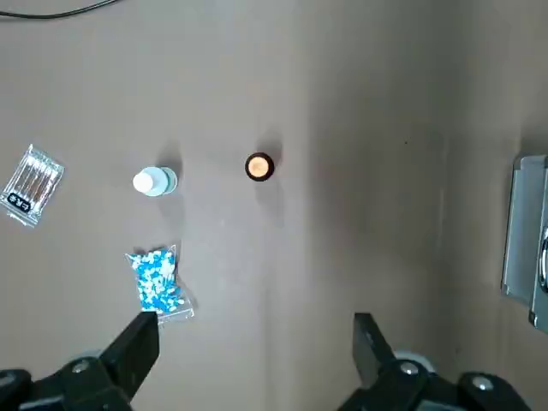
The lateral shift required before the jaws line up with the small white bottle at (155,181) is 17.7 cm to the left.
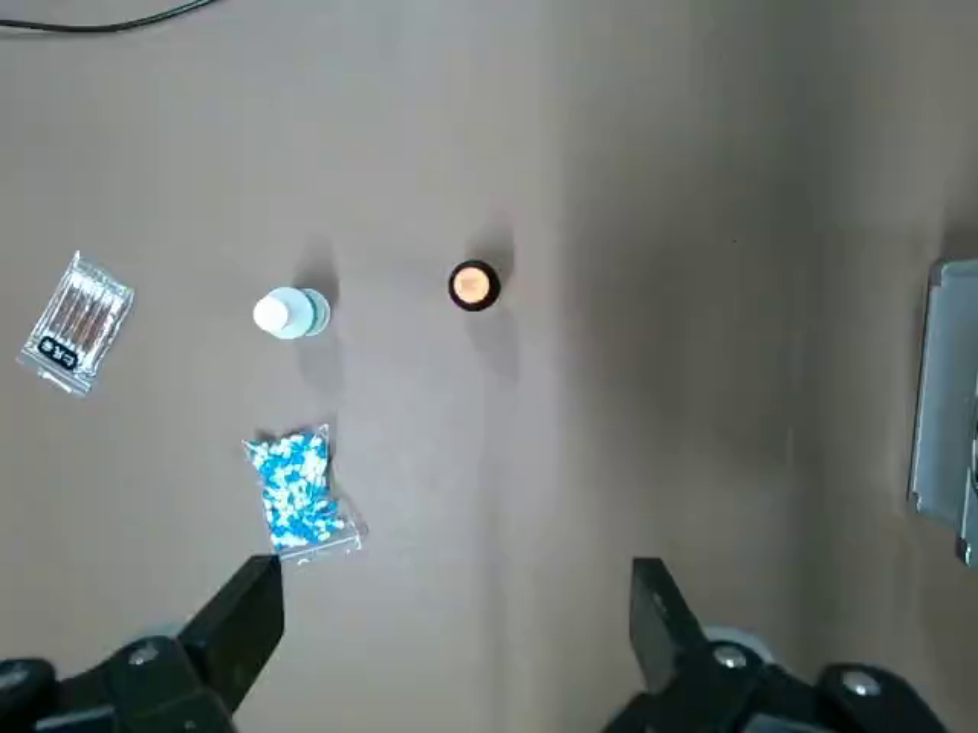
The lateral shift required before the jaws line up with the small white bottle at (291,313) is 16.9 cm to the left.
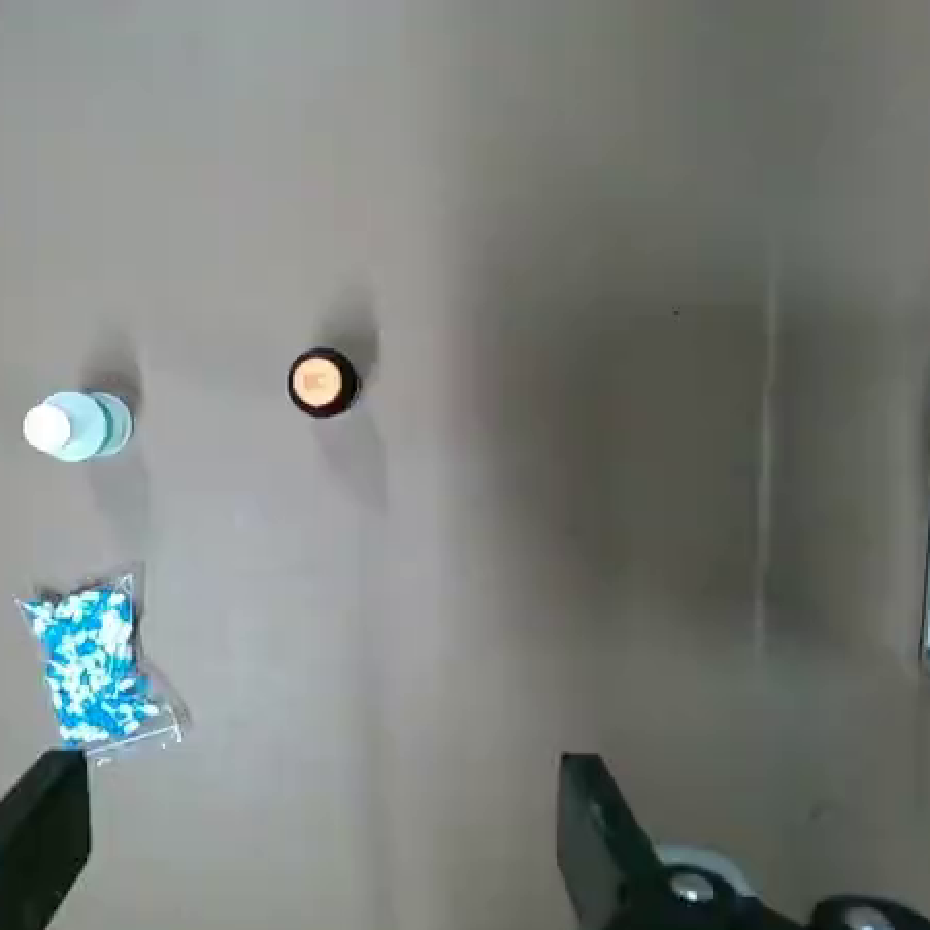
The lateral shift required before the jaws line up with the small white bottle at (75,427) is 18.5 cm to the left.
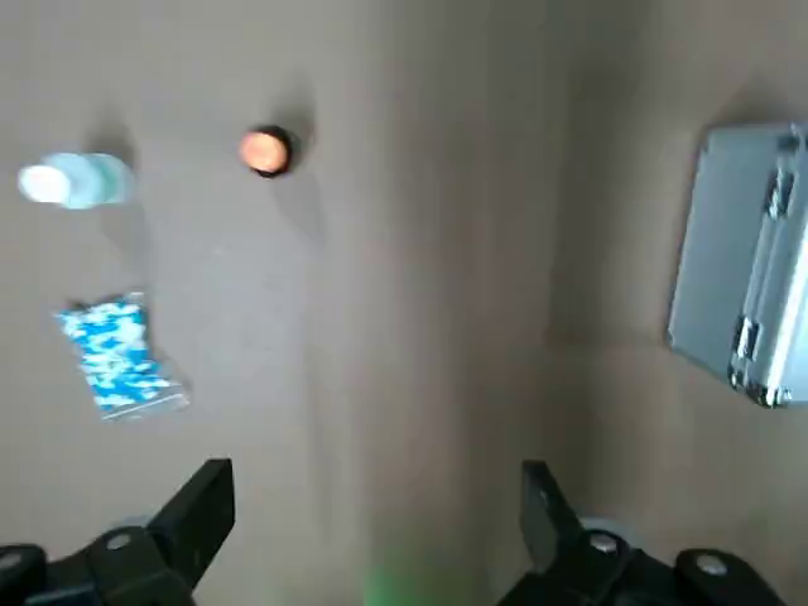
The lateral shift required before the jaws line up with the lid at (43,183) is 27.9 cm to the left.
